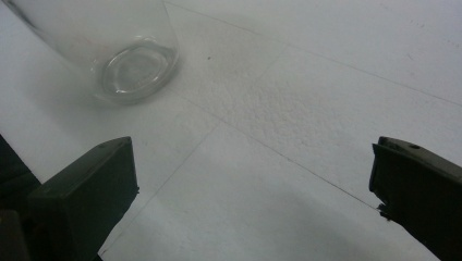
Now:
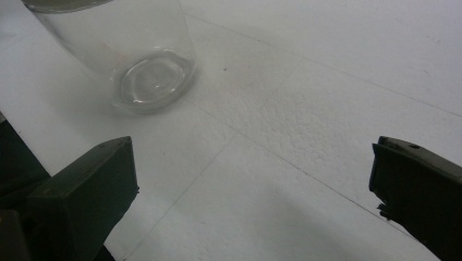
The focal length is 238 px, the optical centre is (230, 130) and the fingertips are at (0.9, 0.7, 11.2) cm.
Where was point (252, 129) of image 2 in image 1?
[235, 117]
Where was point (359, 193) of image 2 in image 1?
[341, 177]
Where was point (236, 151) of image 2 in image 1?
[219, 139]
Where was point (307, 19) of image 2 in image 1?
[293, 6]
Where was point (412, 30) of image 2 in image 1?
[397, 16]
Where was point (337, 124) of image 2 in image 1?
[321, 110]
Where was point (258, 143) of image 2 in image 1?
[241, 130]
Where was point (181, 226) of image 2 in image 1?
[163, 216]
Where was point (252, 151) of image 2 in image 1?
[235, 139]
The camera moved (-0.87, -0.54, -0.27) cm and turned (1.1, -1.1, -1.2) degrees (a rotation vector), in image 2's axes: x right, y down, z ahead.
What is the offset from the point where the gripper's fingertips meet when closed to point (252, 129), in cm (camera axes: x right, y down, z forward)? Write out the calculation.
Same point in image 1: (235, 117)
Lens distortion: small
With the camera's turn undone = (235, 117) rotated by (-1.1, 1.1, 1.2) degrees = (240, 122)
Disparity in x = 240 - 252 = -12 px
Pixels from centre = 240 - 230 = 10 px
Depth = (focal length * move right - pixels from centre * move ahead) / disparity = (238 * (-0.87) - 10 * (-0.27)) / (-12) = (-207.06 - (-2.7)) / (-12) = -204.36 / (-12) = 17.0 cm
Right of the camera = (x - centre x) * depth / focal length = (252 - 230) * 17.0 / 238 = 1.6 cm
Down from the camera = (y - centre y) * depth / focal length = (129 - 130) * 17.0 / 238 = -0.1 cm
From the fingertips = (right, down, depth) - fingertips = (1.6, -0.1, 17.0) - (0.9, 0.7, 11.2) = (0.7, -0.8, 5.8) cm
Between the fingers? no
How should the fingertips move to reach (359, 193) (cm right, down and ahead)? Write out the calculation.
Same point in image 1: (341, 177)
Lens distortion: small
With the camera's turn undone = (341, 177) rotated by (-1.1, 1.1, 1.2) degrees = (346, 185)
Disparity in x = 346 - 359 = -13 px
Pixels from centre = 346 - 230 = 116 px
Depth = (focal length * move right - pixels from centre * move ahead) / disparity = (238 * (-0.87) - 116 * (-0.27)) / (-13) = (-207.06 - (-31.32)) / (-13) = -175.74 / (-13) = 13.5 cm
Right of the camera = (x - centre x) * depth / focal length = (359 - 230) * 13.5 / 238 = 7.3 cm
Down from the camera = (y - centre y) * depth / focal length = (193 - 130) * 13.5 / 238 = 3.6 cm
From the fingertips = (right, down, depth) - fingertips = (7.3, 3.6, 13.5) - (0.9, 0.7, 11.2) = (6.4, 2.9, 2.3) cm
Between the fingers? no
